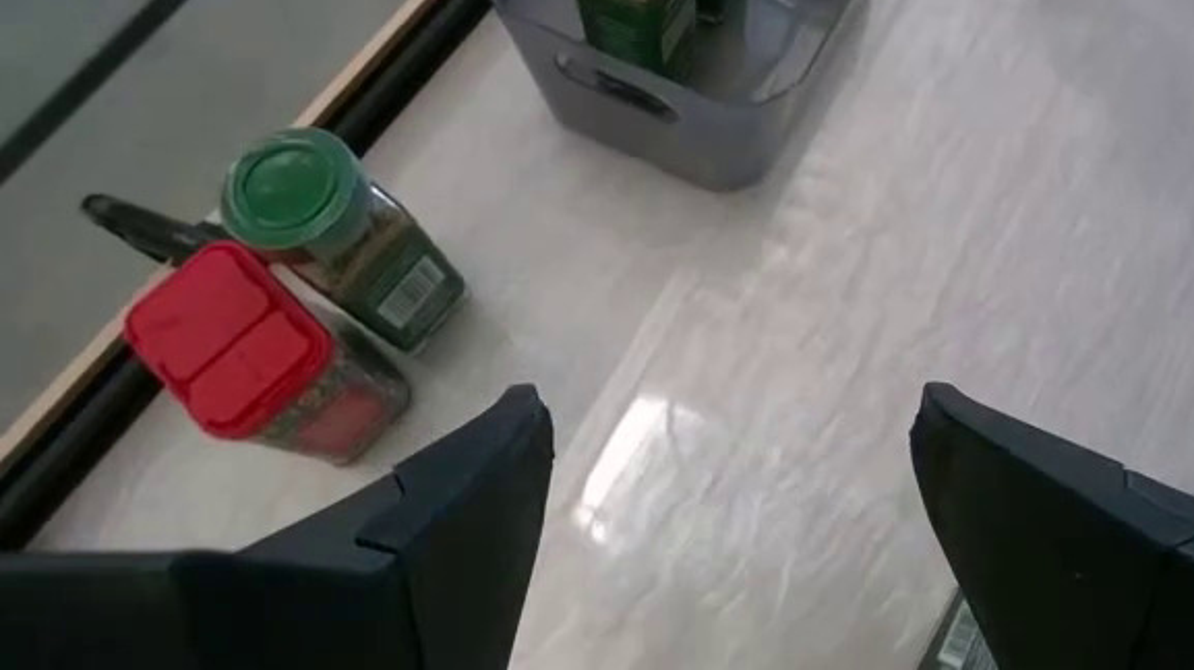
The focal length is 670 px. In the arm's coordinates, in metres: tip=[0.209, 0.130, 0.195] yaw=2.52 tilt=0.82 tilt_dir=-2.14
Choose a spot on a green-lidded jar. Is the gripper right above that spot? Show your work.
Green-lidded jar: at (332, 236)
Where the gripper would land: (723, 553)
Offset right in the picture ≈ -0.125 m
Offset up in the picture ≈ 0.087 m
Picture right, in the arm's axes = (cos(yaw), sin(yaw)) = (cos(2.52), sin(2.52)) = (-0.813, 0.582)
Picture up, in the arm's axes = (-sin(yaw), cos(yaw)) = (-0.582, -0.813)
Move = offset right × picture right + offset up × picture up = -0.125 × (-0.813, 0.582) + 0.087 × (-0.582, -0.813) = (0.051, -0.143) m
Goal = tip + move = (0.209, 0.130) + (0.051, -0.143) = (0.260, -0.013) m
Length of the move = √(0.051² + (-0.143)²) = 0.152 m
Lined up (within 0.02 m)? 0.152 ≥ 0.02, so no
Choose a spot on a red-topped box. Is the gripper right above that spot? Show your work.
Red-topped box: at (255, 356)
Where the gripper would land: (723, 553)
Offset right in the picture ≈ -0.152 m
Offset up in the picture ≈ 0.052 m
Picture right, in the arm's axes = (cos(yaw), sin(yaw)) = (cos(2.52), sin(2.52)) = (-0.813, 0.582)
Picture up, in the arm's axes = (-sin(yaw), cos(yaw)) = (-0.582, -0.813)
Move = offset right × picture right + offset up × picture up = -0.152 × (-0.813, 0.582) + 0.052 × (-0.582, -0.813) = (0.093, -0.131) m
Goal = tip + move = (0.209, 0.130) + (0.093, -0.131) = (0.302, -0.001) m
Length of the move = √(0.093² + (-0.131)²) = 0.161 m
Lined up (within 0.02 m)? 0.161 ≥ 0.02, so no
